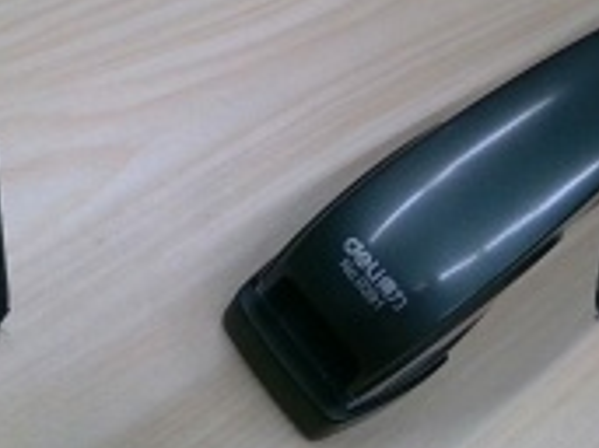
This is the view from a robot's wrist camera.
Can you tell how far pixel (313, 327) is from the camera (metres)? That's 0.203 m.
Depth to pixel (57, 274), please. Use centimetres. 21.3 cm.
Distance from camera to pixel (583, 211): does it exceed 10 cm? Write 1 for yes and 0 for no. 1
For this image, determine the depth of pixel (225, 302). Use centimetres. 22.3 cm from the camera.
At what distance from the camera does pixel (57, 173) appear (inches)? Pixel (57, 173) sits about 9.0 in away.
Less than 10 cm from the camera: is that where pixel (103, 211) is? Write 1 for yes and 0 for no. 0
